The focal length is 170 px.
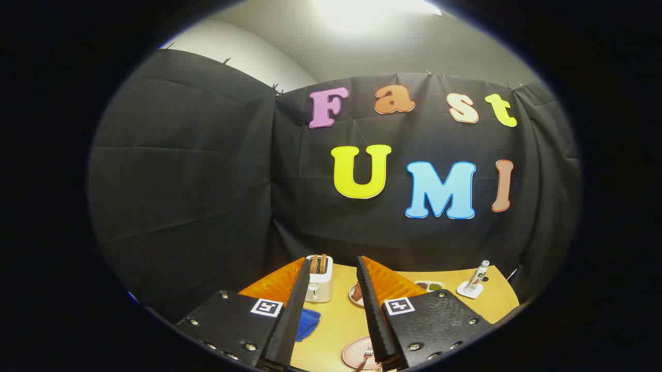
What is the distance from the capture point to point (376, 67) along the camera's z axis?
168.1cm

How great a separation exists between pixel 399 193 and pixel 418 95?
2.072ft

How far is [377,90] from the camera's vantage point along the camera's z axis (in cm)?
76.9

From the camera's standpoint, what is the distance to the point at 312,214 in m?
0.92

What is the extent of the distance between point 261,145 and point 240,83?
0.47 metres

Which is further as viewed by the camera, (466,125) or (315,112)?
(315,112)

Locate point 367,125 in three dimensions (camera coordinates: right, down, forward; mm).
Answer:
(165, -374, 804)

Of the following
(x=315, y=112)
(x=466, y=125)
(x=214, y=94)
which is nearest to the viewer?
(x=214, y=94)

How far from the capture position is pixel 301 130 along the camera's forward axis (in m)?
0.94

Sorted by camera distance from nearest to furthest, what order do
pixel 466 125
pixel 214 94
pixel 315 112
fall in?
1. pixel 214 94
2. pixel 466 125
3. pixel 315 112

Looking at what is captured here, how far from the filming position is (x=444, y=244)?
0.69 meters

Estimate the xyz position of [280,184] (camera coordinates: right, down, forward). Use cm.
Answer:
(-34.3, -2.5, 99.0)

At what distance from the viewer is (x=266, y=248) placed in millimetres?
884

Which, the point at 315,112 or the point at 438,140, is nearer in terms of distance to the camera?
the point at 438,140

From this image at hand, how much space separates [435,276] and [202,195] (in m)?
1.22

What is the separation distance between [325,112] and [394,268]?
1095 millimetres

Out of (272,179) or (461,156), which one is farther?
(272,179)

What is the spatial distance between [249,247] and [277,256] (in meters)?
0.27

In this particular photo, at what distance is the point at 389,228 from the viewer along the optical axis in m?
0.78

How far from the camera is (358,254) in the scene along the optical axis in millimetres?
840

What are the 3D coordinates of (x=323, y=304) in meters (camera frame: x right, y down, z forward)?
(-0.049, 0.531, 0.497)

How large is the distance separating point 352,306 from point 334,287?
16.4cm

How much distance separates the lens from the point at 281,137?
0.98 meters
